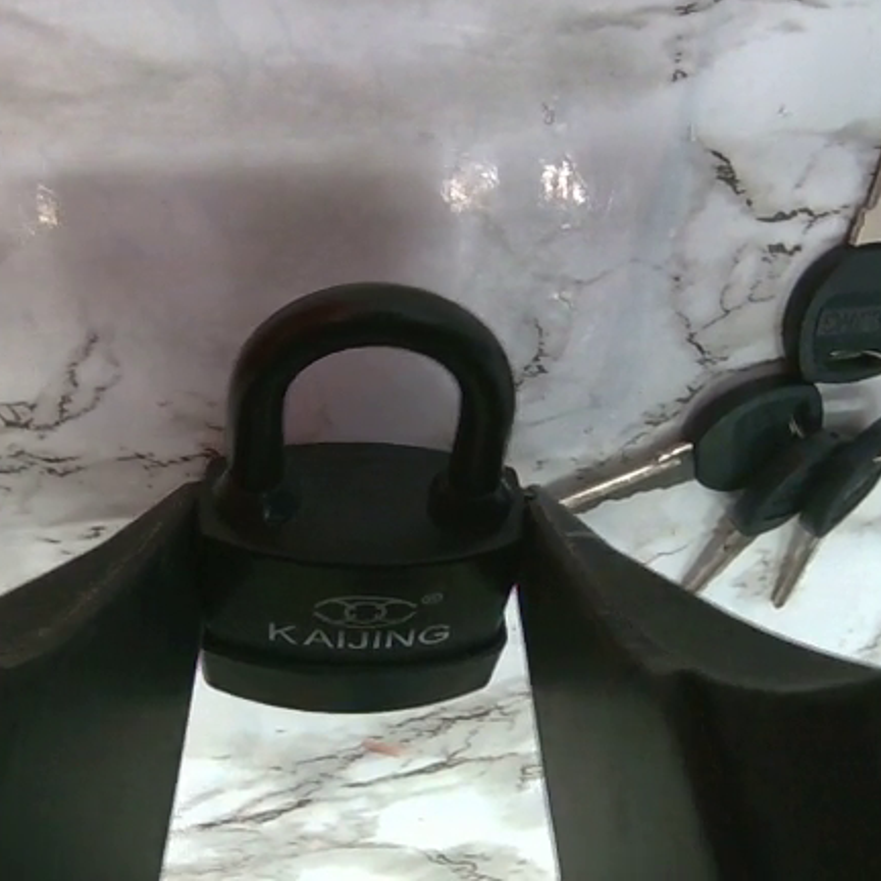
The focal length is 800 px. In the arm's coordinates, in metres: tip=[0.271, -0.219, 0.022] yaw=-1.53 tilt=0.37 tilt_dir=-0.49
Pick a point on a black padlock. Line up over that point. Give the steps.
Black padlock: at (359, 559)
Going straight down, the gripper lands at: (365, 501)
Error right in the image ≈ -0.005 m
Error up in the image ≈ 0.012 m, ignoring height (the point only appears below the landing spot because of the viewpoint)
Image right, in the arm's axes = (cos(yaw), sin(yaw)) = (cos(-1.53), sin(-1.53)) = (0.041, -0.999)
Image up, in the arm's axes = (-sin(yaw), cos(yaw)) = (0.999, 0.041)
Move = error right × image right + error up × image up = -0.005 × (0.041, -0.999) + 0.012 × (0.999, 0.041) = (0.012, 0.005) m
New position = tip + move = (0.271, -0.219) + (0.012, 0.005) = (0.283, -0.214) m
Length of the move = √(0.012² + 0.005²) = 0.013 m
Lined up before moving (within 0.02 m)? 0.013 < 0.02, so yes
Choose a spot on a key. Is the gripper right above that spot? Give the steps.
Key: at (853, 472)
Going straight down, the gripper lands at: (365, 501)
Error right in the image ≈ 0.096 m
Error up in the image ≈ -0.001 m
Image right, in the arm's axes = (cos(yaw), sin(yaw)) = (cos(-1.53), sin(-1.53)) = (0.041, -0.999)
Image up, in the arm's axes = (-sin(yaw), cos(yaw)) = (0.999, 0.041)
Move = error right × image right + error up × image up = 0.096 × (0.041, -0.999) + (-0.001) × (0.999, 0.041) = (0.003, -0.096) m
New position = tip + move = (0.271, -0.219) + (0.003, -0.096) = (0.274, -0.315) m
Length of the move = √(0.003² + (-0.096)²) = 0.096 m
Lined up (within 0.02 m)? 0.096 ≥ 0.02, so no
